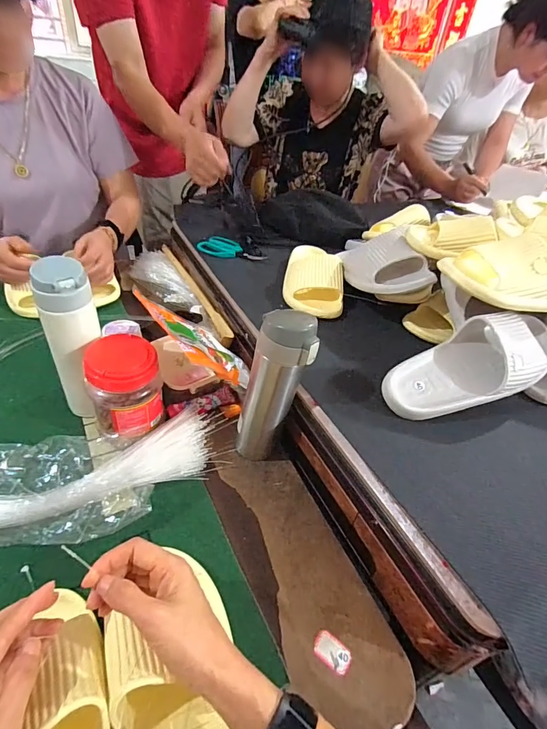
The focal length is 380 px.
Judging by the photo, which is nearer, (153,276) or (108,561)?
(108,561)

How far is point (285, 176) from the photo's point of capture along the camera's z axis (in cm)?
121.8

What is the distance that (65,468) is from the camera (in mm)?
456

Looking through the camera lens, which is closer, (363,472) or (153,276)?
(363,472)

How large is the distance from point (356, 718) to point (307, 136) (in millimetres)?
1293

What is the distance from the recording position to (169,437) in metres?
0.51

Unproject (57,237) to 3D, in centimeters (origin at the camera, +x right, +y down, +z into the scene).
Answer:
(-52.0, -30.7, 91.3)

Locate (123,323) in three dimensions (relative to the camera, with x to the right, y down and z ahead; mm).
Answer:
(-230, -63, 583)

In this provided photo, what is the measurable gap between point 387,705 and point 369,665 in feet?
0.11

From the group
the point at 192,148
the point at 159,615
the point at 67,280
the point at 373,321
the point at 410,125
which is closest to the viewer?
the point at 159,615

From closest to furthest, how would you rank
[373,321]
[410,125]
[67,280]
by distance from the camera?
1. [67,280]
2. [373,321]
3. [410,125]

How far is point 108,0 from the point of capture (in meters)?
0.84

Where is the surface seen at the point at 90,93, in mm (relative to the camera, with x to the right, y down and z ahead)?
(-407, -604, 845)

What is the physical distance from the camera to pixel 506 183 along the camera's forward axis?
1.21 meters

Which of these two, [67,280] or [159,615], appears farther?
[67,280]

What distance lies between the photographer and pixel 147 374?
48.4 cm

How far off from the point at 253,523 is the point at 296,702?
19.9 centimetres

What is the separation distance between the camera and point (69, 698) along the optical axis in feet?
0.91

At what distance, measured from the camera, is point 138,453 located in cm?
48.7

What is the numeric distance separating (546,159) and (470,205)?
0.67 meters

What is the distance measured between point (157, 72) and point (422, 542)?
1160 millimetres

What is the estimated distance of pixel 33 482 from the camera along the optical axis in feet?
1.45

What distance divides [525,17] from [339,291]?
1.09 metres
